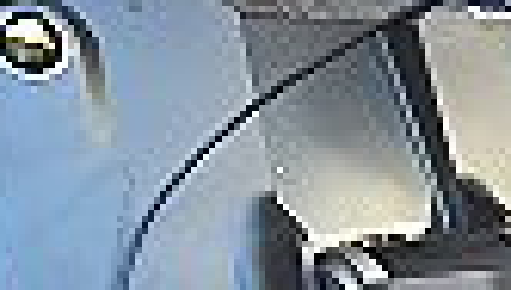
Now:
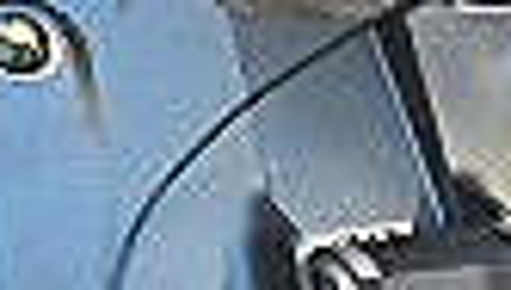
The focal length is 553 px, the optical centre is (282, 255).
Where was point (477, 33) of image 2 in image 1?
[486, 39]
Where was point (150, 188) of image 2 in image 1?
[157, 188]
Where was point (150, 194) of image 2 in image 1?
[157, 194]
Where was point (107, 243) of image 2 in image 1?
[114, 243]
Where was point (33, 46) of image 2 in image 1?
[47, 45]
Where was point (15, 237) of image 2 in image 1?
[23, 235]
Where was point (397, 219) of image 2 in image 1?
[404, 219]
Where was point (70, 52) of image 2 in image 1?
[83, 52]
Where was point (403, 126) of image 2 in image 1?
[409, 125]
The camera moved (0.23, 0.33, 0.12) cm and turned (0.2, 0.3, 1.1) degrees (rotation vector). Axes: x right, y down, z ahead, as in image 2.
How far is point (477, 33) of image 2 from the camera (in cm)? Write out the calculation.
Same point in image 1: (486, 39)
Lens distortion: small
Without the rotation = (486, 39) rotated by (-0.2, -0.3, -1.1) degrees = (478, 38)
Disparity in y = 38 - 33 = 5 px, too small to triangulate
Depth ≈ 58.3 cm
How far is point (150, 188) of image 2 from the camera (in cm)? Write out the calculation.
Same point in image 1: (157, 188)
Lens distortion: small
Without the rotation = (157, 188) rotated by (-0.2, -0.3, -1.1) degrees = (153, 192)
Disparity in y = 192 - 188 = 4 px, too small to triangulate
Depth ≈ 41.8 cm
